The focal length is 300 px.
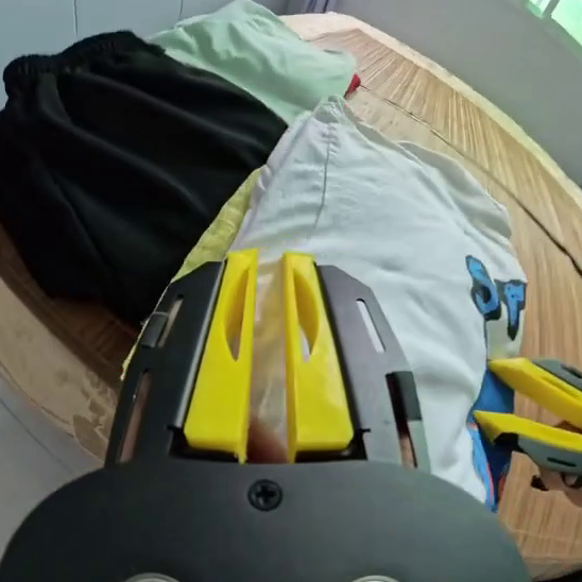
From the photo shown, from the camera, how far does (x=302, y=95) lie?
503mm

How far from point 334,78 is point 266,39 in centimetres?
17.8

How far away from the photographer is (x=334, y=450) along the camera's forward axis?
67mm

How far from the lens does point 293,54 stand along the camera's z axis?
21.27 inches

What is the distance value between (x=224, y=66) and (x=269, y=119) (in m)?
0.247

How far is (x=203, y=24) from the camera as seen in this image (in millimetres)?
437

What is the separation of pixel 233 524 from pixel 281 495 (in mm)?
11

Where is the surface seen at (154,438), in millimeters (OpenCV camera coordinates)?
(-31, 35, 61)

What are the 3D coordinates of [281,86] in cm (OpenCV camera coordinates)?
(-1.0, -38.7, 49.0)

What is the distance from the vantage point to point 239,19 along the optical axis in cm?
51.0

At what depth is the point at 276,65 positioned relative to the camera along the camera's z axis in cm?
48.9

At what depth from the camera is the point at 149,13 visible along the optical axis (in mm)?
997

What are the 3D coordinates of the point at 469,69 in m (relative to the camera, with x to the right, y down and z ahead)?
(1.643, -1.882, 1.939)

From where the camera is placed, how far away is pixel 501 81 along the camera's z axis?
1.856 meters

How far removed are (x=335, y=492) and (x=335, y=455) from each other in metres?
0.017

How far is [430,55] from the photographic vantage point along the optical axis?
2.027 meters
